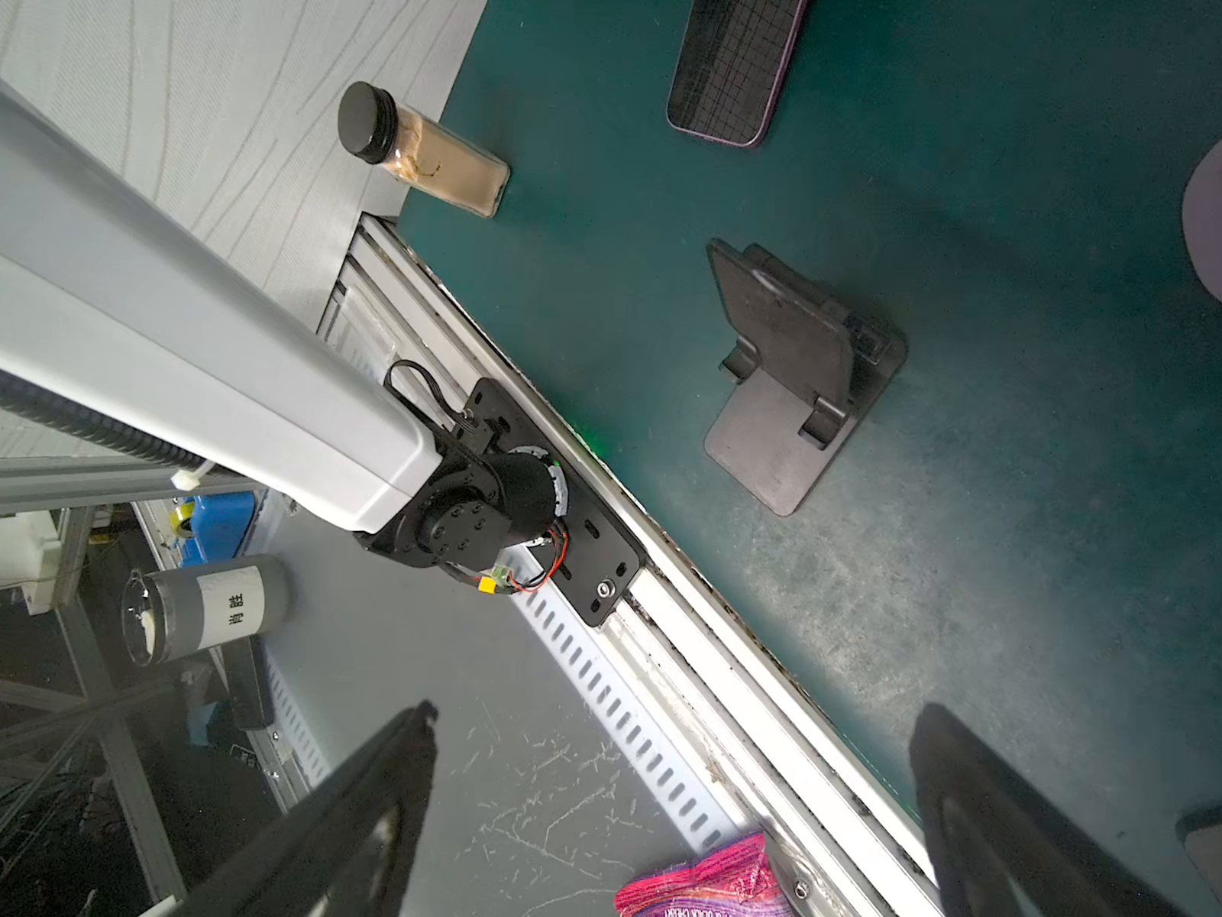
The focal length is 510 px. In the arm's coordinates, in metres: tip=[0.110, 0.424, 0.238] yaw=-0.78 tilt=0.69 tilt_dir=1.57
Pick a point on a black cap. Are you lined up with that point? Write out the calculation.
Black cap: at (369, 109)
Going straight down, the gripper lands at: (866, 546)
Offset right in the picture ≈ -0.277 m
Offset up in the picture ≈ 0.248 m
Picture right, in the arm's axes = (cos(yaw), sin(yaw)) = (cos(-0.78), sin(-0.78)) = (0.711, -0.703)
Picture up, in the arm's axes = (-sin(yaw), cos(yaw)) = (0.703, 0.711)
Move = offset right × picture right + offset up × picture up = -0.277 × (0.711, -0.703) + 0.248 × (0.703, 0.711) = (-0.023, 0.371) m
Target = tip + move = (0.110, 0.424) + (-0.023, 0.371) = (0.087, 0.795) m
Length of the move = √((-0.023)² + 0.371²) = 0.372 m
Lined up (within 0.02 m)? 0.372 ≥ 0.02, so no
